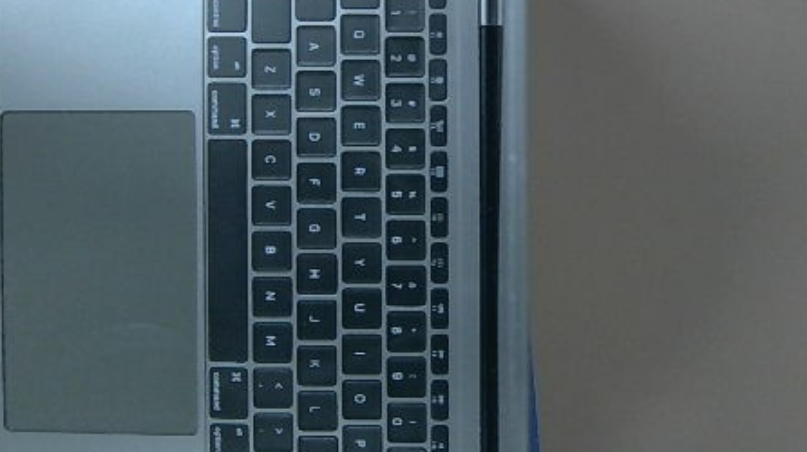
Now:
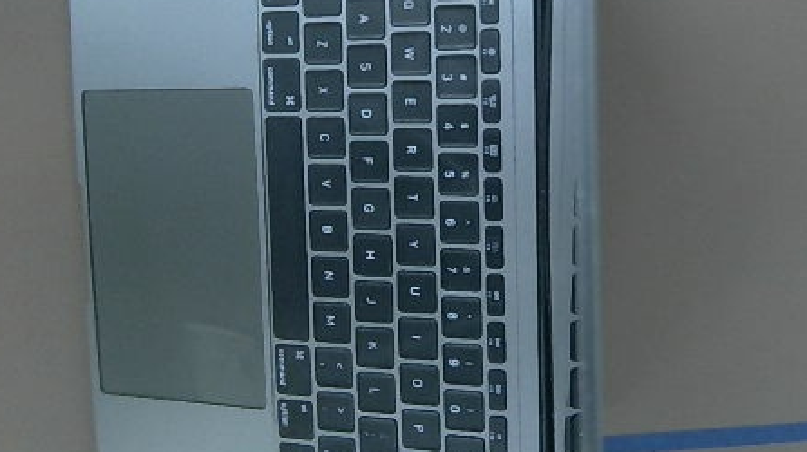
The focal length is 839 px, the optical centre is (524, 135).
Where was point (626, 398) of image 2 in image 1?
out of view
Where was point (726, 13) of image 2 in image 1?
out of view
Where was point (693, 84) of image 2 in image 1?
out of view
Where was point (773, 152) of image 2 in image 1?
out of view
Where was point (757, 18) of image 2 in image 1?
out of view
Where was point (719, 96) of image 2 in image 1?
out of view
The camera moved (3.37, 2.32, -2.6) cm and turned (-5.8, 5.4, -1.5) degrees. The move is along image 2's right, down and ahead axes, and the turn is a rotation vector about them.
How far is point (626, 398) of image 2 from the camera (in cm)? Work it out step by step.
In image 1: out of view, so can't triangulate
Estimated depth ≈ 40.6 cm
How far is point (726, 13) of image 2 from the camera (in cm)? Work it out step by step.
In image 1: out of view, so can't triangulate
Estimated depth ≈ 38.6 cm
